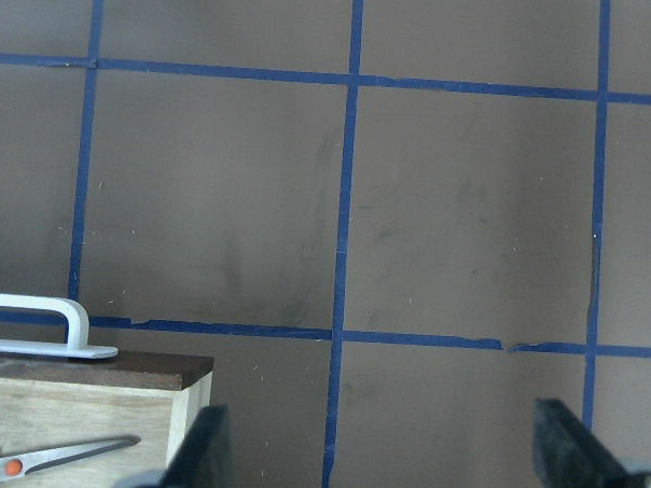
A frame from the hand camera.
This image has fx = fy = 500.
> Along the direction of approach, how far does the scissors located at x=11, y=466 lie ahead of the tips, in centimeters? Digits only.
15.5
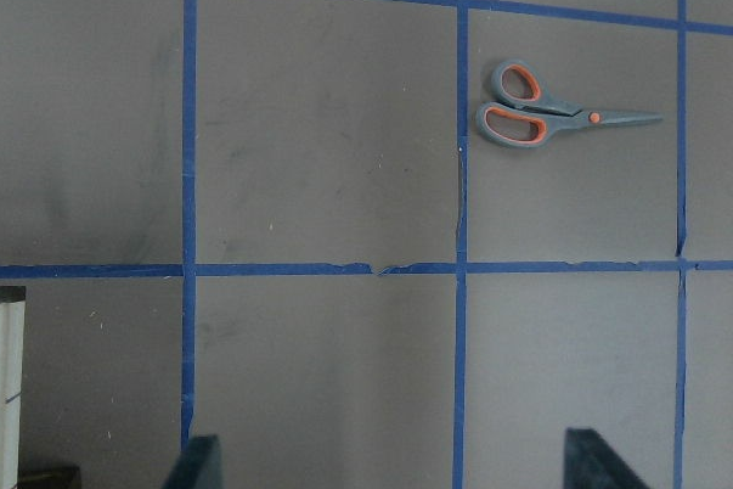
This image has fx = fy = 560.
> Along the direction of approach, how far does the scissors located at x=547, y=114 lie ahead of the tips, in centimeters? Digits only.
38.0
